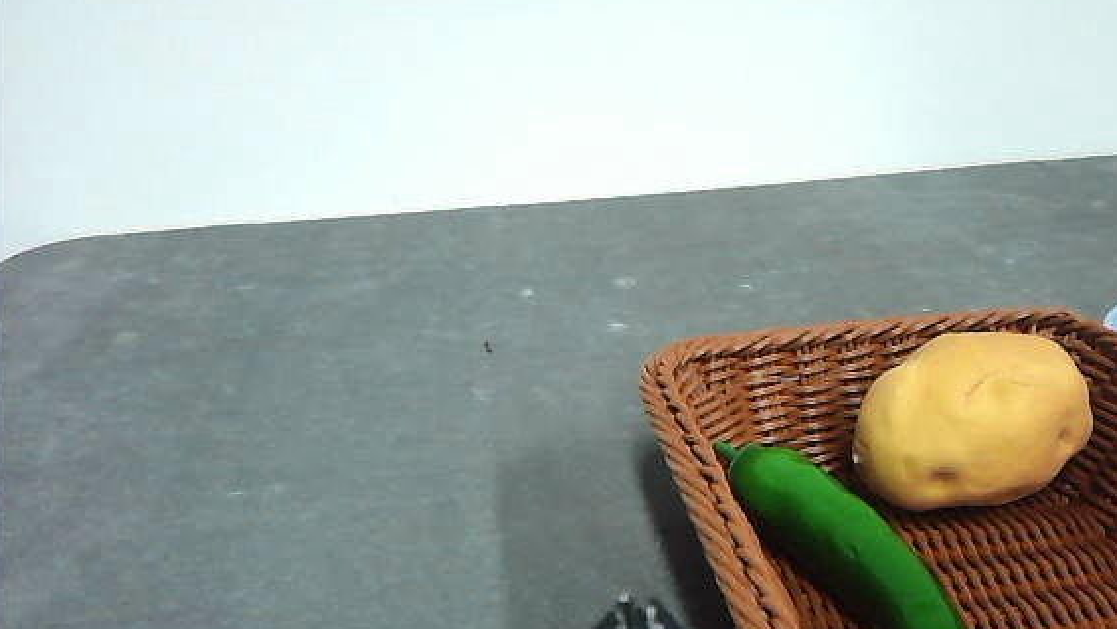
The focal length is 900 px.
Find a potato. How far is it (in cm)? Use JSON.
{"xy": [975, 422], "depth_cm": 30.7}
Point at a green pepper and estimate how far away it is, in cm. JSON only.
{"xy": [801, 507], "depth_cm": 30.2}
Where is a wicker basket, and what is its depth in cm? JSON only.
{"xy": [1104, 590], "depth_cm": 30.4}
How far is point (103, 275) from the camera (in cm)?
61.7
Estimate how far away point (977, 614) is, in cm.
29.5
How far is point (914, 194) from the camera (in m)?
0.740
